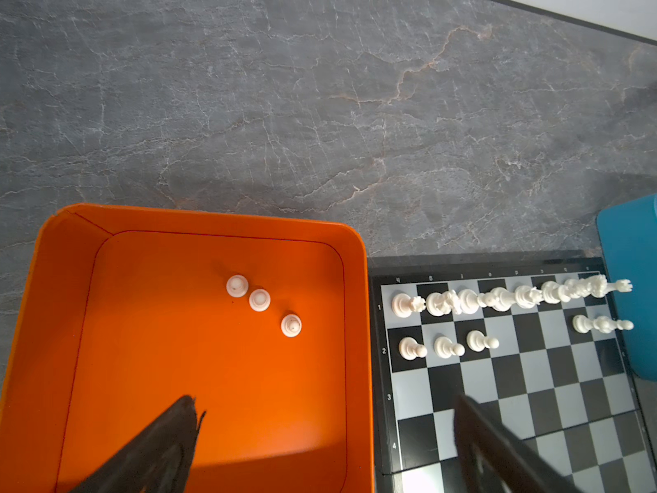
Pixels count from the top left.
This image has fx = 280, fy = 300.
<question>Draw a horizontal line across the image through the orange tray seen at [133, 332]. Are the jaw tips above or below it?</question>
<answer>below</answer>
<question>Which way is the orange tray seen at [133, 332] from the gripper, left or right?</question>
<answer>left</answer>
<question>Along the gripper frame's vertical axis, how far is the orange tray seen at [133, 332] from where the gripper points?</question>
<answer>down: 4.4 cm</answer>
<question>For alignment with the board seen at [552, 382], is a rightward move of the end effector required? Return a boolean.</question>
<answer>true</answer>
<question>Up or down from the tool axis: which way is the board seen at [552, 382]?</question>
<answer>down</answer>
